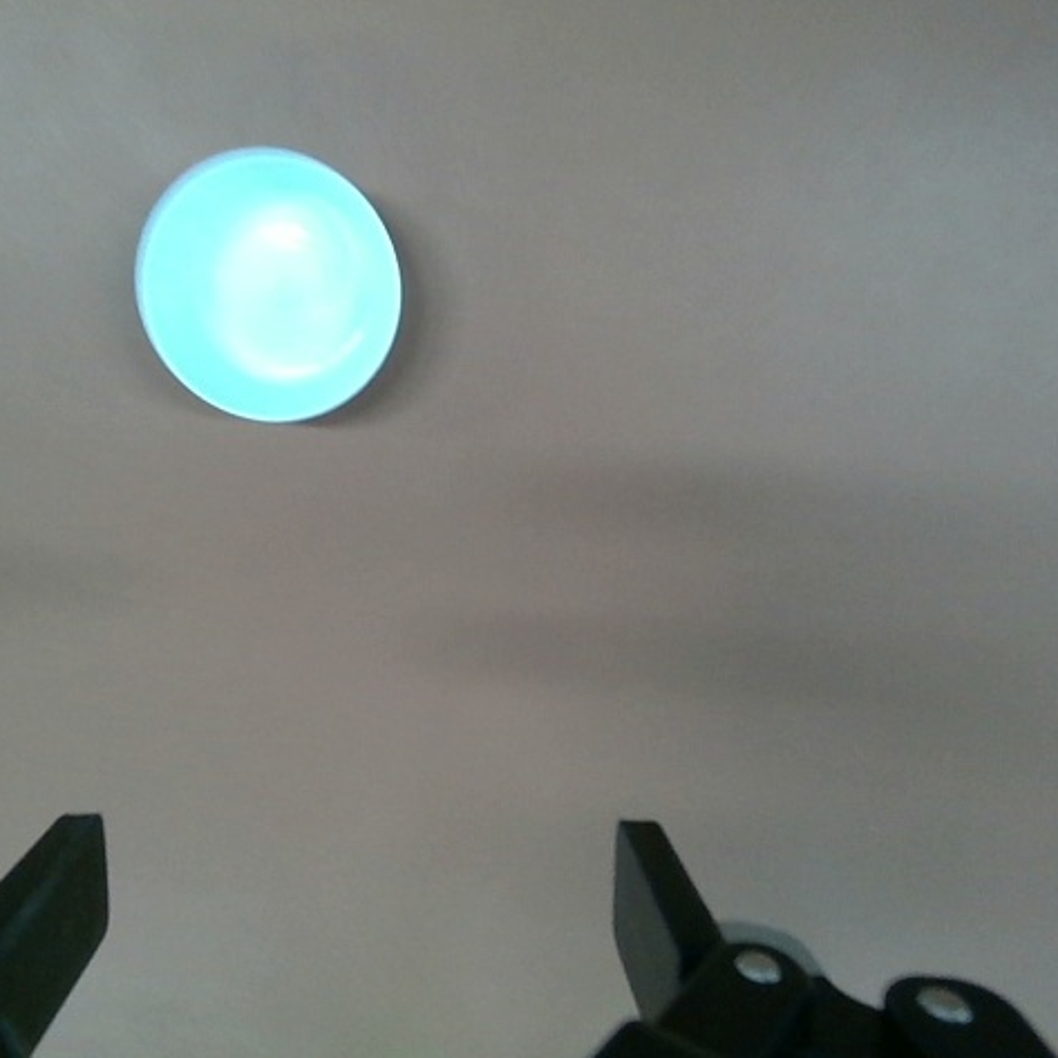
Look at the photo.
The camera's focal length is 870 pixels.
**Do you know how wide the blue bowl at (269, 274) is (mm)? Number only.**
124

